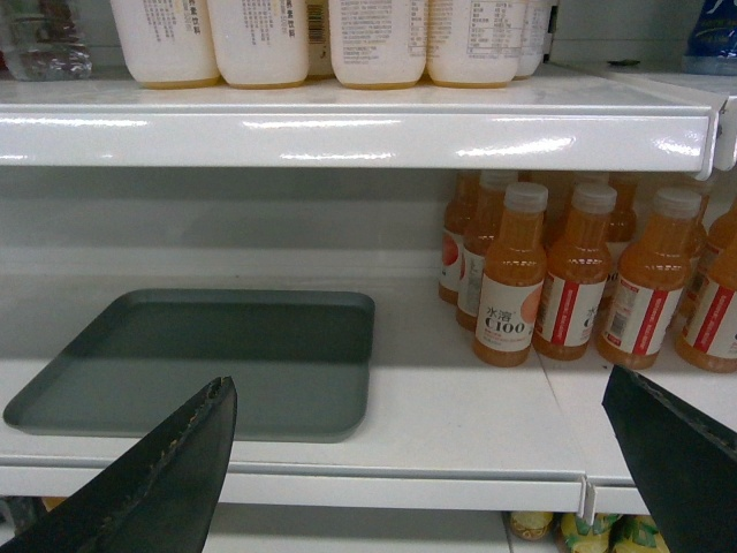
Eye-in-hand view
The distance between the lens and the tray at (256, 369) is 49.8 cm.
The estimated depth of point (266, 270) from the camera is 68.5 cm.
Of point (285, 490) and point (276, 161), nearest the camera position is point (276, 161).
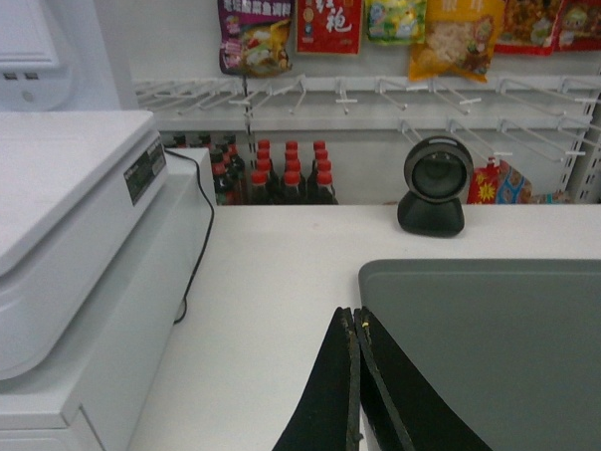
The distance between the lens and point (28, 402) is 23.1 cm.
The estimated depth of point (138, 260) from the camera is 34.9 cm.
Of point (235, 8) and point (556, 194), nearest the camera position is point (235, 8).
